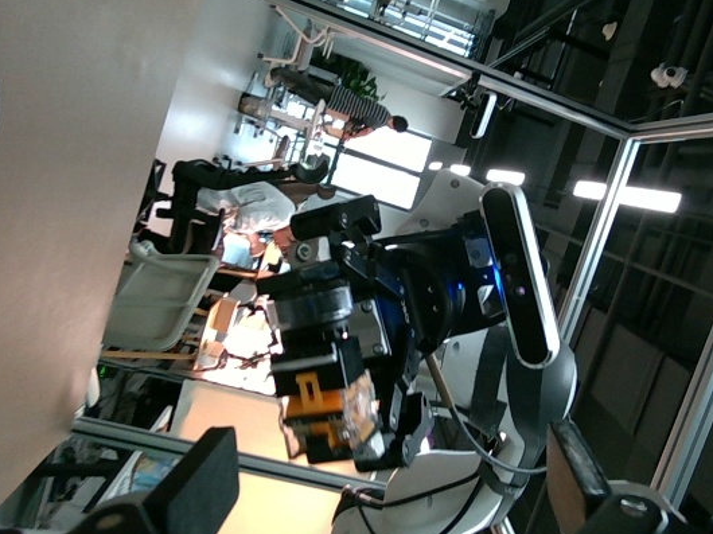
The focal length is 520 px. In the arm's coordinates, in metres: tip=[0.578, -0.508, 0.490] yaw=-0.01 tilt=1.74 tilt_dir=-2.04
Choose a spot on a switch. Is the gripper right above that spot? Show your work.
Switch: pixel (324, 412)
Where the gripper would land: left of the image
Gap right in the image ≈ -0.057 m, ignoring height (the point only appears right of the landing spot because of the viewpoint)
Gap up in the image ≈ -0.046 m
Image right, in the arm's axes = (cos(yaw), sin(yaw)) = (cos(-0.01), sin(-0.01)) = (1.000, -0.010)
Image up, in the arm's axes = (-sin(yaw), cos(yaw)) = (0.010, 1.000)
Move = gap right × image right + gap up × image up = -0.057 × (1.000, -0.010) + (-0.046) × (0.010, 1.000) = (-0.057, -0.045) m
Target = tip + move = (0.578, -0.508) + (-0.057, -0.045) = (0.521, -0.553) m
Length of the move = √((-0.057)² + (-0.045)²) = 0.073 m
Lined up (within 0.02 m)? 0.073 ≥ 0.02, so no
